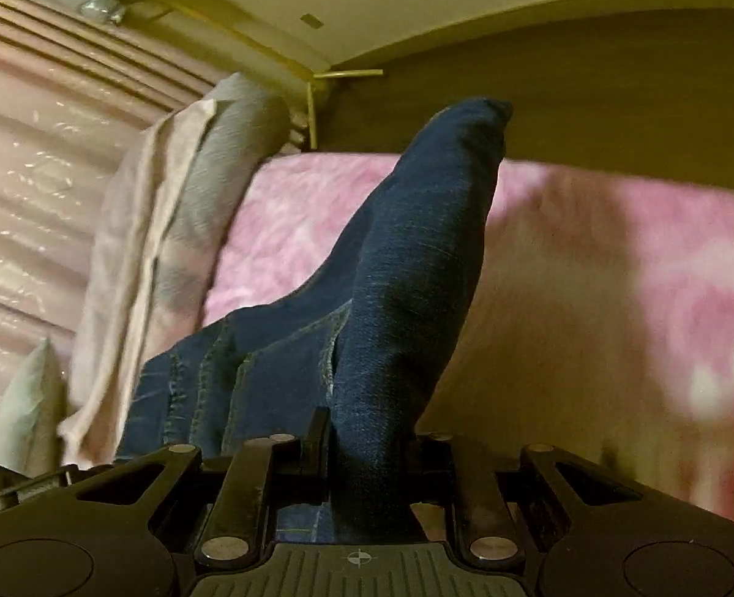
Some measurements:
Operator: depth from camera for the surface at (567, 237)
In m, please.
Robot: 0.255
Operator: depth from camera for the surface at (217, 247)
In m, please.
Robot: 0.623
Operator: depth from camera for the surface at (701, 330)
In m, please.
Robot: 0.177
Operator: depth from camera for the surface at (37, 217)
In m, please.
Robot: 1.328
